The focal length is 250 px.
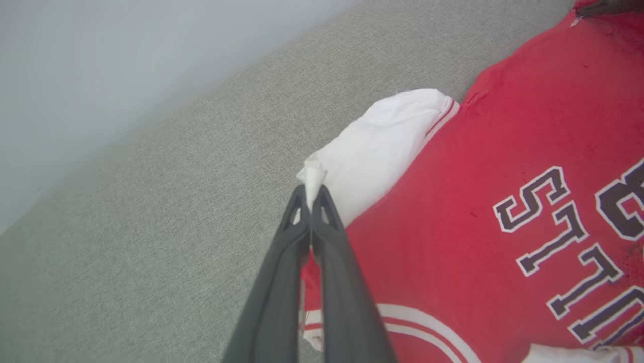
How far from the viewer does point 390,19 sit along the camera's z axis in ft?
0.97

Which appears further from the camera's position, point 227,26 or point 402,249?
point 227,26

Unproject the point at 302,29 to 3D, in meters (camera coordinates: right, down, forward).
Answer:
(-0.036, -0.279, 0.441)

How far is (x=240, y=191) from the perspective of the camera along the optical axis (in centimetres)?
23.2

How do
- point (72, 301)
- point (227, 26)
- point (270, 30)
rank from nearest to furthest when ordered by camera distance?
point (72, 301), point (227, 26), point (270, 30)

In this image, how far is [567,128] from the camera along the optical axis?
204mm

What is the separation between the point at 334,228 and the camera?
3.14 inches

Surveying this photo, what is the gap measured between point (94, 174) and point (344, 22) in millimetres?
363

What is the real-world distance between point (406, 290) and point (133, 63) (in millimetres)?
450

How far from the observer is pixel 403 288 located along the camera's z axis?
0.593 feet

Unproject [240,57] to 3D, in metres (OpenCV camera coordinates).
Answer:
(-0.142, -0.216, 0.422)

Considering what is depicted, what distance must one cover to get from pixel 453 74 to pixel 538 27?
0.12 meters

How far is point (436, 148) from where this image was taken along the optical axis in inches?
8.43

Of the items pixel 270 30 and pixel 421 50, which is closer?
pixel 421 50

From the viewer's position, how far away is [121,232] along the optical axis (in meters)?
0.24

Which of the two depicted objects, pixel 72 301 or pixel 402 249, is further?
pixel 72 301

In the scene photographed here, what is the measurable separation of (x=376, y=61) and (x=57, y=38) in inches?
15.26

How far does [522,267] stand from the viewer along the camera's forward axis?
175 mm

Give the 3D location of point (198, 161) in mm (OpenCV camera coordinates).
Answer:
(-130, -22, 257)

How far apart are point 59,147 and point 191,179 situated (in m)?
0.32

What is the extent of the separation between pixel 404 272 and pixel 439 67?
0.21 meters

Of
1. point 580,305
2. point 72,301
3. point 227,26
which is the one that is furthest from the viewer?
point 227,26

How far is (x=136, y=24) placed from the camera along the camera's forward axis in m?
0.31
